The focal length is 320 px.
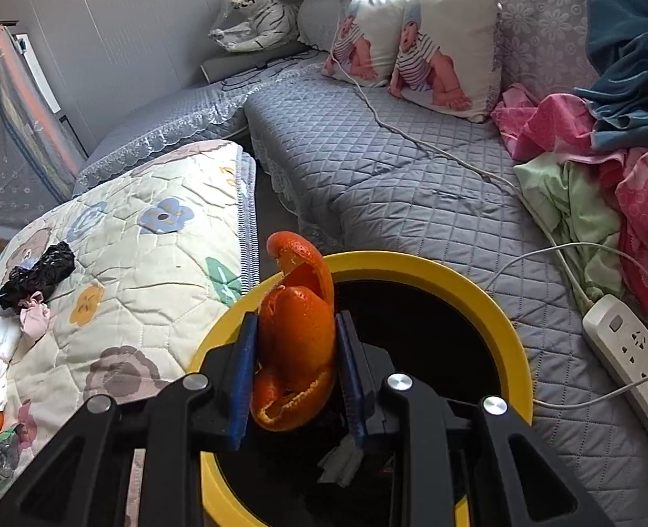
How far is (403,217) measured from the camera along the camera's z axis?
475 millimetres

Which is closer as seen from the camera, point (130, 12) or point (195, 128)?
point (195, 128)

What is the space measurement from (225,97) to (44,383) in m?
1.431

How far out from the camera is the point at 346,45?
100.0 cm

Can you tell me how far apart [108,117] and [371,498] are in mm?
2603

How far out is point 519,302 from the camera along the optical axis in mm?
330

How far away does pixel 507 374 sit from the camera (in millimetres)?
196

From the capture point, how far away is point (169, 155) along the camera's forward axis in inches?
21.37

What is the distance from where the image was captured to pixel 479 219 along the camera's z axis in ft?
1.434

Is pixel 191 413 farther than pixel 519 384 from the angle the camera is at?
No

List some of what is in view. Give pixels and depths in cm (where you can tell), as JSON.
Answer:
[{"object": "grey sofa", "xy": [377, 159], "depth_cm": 61.1}, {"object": "power strip", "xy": [630, 359]}, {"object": "black bag", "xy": [38, 275], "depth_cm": 30.3}, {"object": "quilted table", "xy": [141, 265], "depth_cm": 32.0}, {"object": "orange peel", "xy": [299, 328], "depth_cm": 10.4}, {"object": "pink wad", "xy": [36, 320], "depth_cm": 28.6}]

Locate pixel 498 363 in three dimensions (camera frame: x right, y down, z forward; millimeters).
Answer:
(132, 76, 210)

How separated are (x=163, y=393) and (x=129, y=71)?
249.6 centimetres

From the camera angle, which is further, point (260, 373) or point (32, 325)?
point (32, 325)

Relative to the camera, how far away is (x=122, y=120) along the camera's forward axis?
5.840 feet

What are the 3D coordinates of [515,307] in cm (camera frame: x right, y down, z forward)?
(22.3, 5.5, 32.8)

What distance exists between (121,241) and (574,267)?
593 millimetres

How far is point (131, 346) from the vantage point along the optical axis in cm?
24.6
